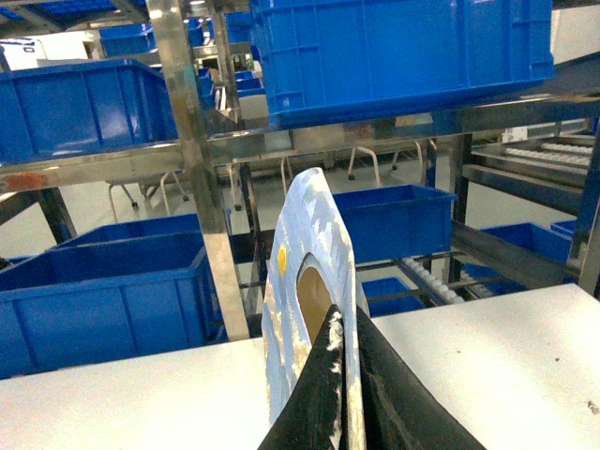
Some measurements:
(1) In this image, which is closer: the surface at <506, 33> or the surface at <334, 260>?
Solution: surface at <334, 260>
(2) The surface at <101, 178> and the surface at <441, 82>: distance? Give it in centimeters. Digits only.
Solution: 50.5
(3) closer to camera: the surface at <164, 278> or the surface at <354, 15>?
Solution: surface at <354, 15>
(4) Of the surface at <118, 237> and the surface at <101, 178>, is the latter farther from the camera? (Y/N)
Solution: N
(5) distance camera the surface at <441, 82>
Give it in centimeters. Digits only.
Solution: 52.5
